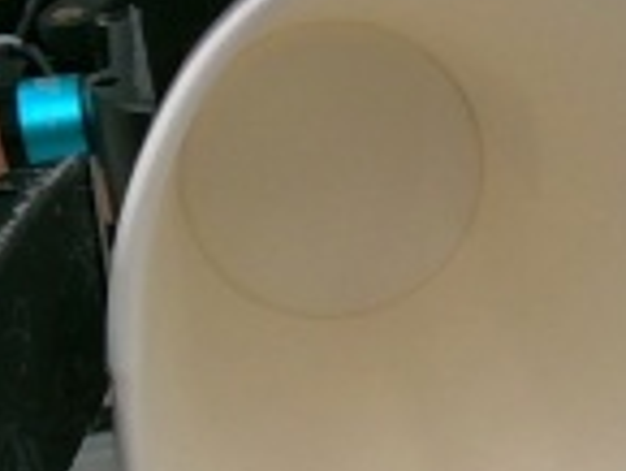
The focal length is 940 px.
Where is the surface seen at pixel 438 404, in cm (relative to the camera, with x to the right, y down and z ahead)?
(2.1, 2.8, 15.7)

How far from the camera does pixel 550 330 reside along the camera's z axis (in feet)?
0.49

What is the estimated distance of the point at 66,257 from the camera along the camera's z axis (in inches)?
3.92

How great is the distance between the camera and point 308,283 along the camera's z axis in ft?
0.58

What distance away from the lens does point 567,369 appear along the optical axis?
143 millimetres

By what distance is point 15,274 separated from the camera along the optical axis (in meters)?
0.09

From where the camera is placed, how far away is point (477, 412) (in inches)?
5.97

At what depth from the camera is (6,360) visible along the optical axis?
8.7 cm

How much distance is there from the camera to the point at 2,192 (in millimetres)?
100

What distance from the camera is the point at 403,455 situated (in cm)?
14.7
